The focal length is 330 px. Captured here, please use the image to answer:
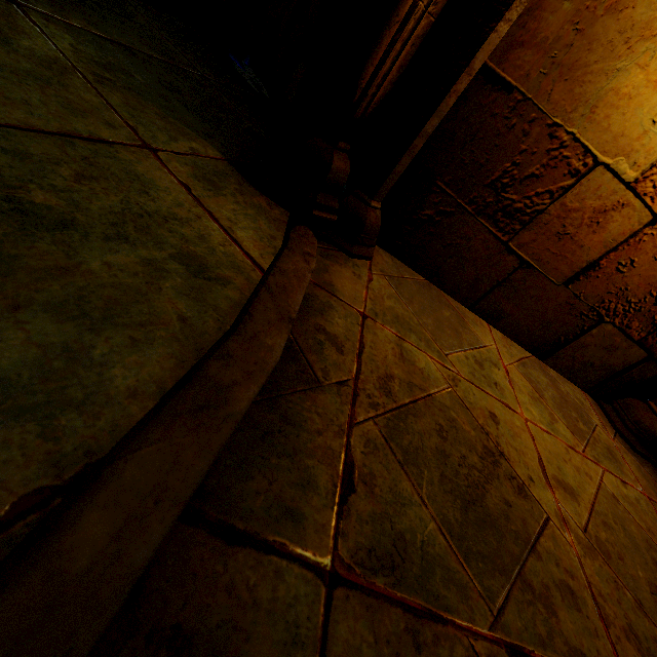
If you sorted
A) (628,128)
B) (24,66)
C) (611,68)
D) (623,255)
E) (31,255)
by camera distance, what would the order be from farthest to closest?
(623,255), (628,128), (611,68), (24,66), (31,255)

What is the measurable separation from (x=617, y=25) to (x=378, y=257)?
5.15ft

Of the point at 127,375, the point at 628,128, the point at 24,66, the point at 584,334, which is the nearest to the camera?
the point at 127,375

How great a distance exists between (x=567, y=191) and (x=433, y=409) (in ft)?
5.41

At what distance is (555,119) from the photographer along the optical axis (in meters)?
1.81

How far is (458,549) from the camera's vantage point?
1.03 meters

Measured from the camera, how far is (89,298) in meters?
0.82

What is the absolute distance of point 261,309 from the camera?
110 centimetres

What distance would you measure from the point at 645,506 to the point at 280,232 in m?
2.71

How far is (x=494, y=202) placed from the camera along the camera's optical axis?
2107 millimetres

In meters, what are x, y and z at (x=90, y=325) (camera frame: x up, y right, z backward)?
(0.01, -0.56, -0.78)

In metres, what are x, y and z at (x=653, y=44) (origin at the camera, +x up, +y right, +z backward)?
(1.37, 1.57, -1.59)

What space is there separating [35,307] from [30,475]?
38 cm

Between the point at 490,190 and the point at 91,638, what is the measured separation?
247 cm

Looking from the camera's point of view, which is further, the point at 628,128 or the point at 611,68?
the point at 628,128

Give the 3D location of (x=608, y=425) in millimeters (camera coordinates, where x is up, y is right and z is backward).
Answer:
(-782, 2254, -2646)

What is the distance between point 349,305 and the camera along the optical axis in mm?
1624

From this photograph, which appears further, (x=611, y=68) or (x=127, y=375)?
(x=611, y=68)

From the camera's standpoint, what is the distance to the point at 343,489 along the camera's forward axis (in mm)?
941

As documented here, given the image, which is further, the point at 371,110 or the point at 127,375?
the point at 371,110

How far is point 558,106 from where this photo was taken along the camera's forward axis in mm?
1777

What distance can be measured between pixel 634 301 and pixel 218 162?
290cm

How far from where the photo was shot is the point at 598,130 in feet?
5.95
